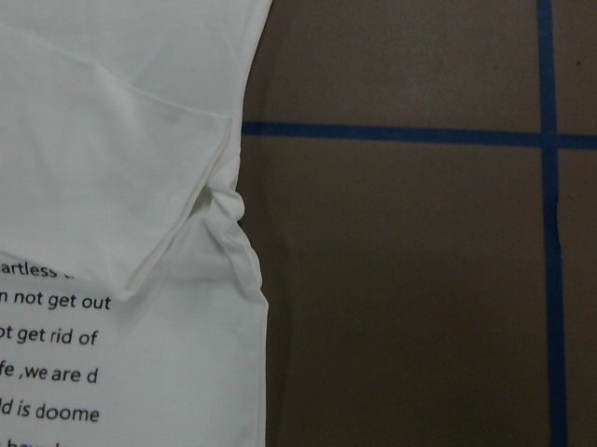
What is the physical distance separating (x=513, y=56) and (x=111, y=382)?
33.3 cm

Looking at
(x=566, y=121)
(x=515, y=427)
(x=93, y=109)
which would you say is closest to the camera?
(x=515, y=427)

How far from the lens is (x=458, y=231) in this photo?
269 mm

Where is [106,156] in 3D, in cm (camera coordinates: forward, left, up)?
(29.2, 13.0, 4.4)

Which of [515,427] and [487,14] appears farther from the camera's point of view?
[487,14]

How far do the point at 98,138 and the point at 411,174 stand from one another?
0.212 m

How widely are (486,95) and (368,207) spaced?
10.9 centimetres

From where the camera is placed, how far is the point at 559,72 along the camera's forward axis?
0.285 m

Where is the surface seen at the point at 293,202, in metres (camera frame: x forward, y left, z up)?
(0.280, 0.004, 0.013)

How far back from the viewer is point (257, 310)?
10.38 inches

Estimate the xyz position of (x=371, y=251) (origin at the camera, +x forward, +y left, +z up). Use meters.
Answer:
(0.270, -0.045, -0.019)

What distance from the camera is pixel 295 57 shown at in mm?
299

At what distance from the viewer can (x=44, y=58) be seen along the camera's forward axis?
31.0 centimetres

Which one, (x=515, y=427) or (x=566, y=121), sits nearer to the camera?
(x=515, y=427)

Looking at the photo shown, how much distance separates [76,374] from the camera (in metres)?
0.264

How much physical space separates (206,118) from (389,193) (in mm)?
131

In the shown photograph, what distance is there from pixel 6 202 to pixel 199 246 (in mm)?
133

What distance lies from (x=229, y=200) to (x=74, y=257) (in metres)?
0.107

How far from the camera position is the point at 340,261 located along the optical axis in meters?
0.271

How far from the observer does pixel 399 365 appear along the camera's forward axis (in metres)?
0.256

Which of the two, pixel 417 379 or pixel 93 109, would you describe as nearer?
pixel 417 379

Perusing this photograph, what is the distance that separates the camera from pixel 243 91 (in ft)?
0.967

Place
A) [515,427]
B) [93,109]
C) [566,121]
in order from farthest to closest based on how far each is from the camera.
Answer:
[93,109], [566,121], [515,427]
